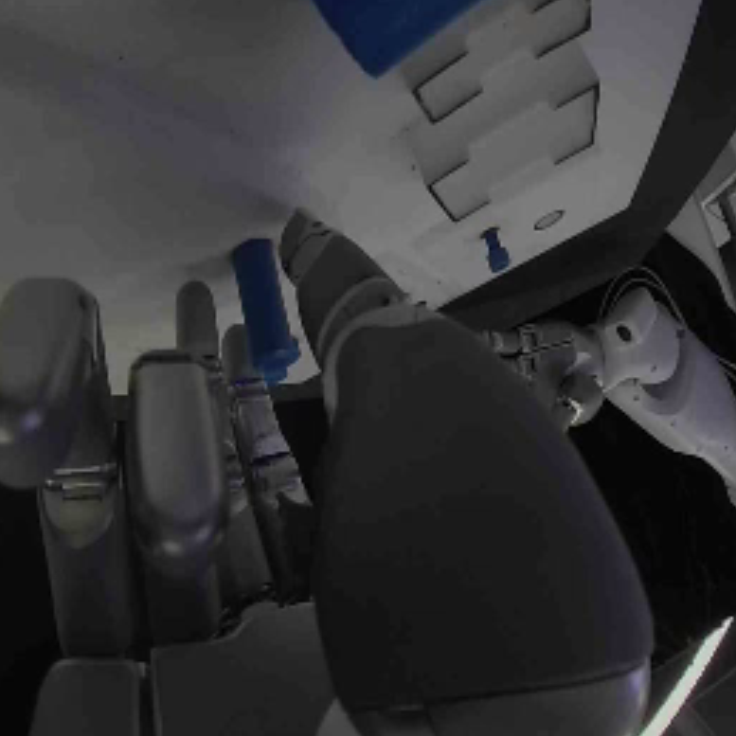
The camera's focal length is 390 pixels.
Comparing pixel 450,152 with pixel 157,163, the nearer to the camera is pixel 157,163.
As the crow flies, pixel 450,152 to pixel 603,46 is 0.070 meters.
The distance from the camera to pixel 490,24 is 0.081 meters.
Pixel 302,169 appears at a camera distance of 0.129 meters.
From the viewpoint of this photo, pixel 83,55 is 0.059 meters away.
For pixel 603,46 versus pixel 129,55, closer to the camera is pixel 129,55.
